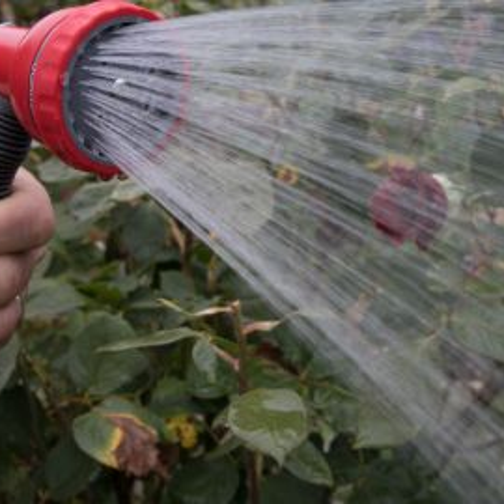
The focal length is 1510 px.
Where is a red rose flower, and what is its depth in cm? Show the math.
Location: (409, 206)
Edges: (391, 168), (428, 245)
Size in pixels = √((428 − 391)² + (245 − 168)²) = 85 px
Actual size ≈ 6.0 cm
Depth = focal length × actual size / size in pixels = 1510 × 6.0 / 85 = 106.6 cm
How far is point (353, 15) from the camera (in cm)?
107.0
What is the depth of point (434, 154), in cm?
110.6
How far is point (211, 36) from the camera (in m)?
1.033
